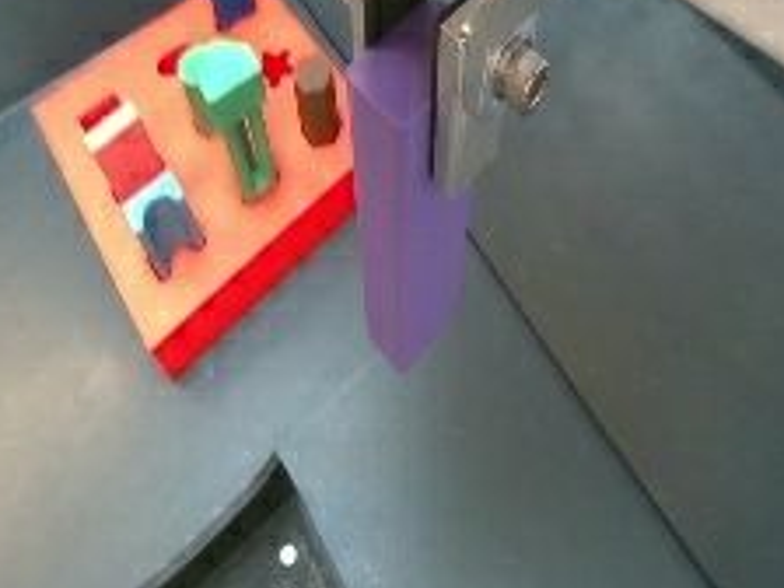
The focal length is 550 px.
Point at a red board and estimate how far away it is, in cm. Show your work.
Position in the image: (250, 246)
Edge pixels: (129, 41), (284, 273)
Size in the image = √((284 − 129)² + (273 − 41)²) = 279 px
Real size ≈ 23.3 cm
Distance = focal length × real size / size in the image = 550 × 23.3 / 279 = 45.9 cm
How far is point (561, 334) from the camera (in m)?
0.435
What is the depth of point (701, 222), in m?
0.368
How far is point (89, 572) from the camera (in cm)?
38.1
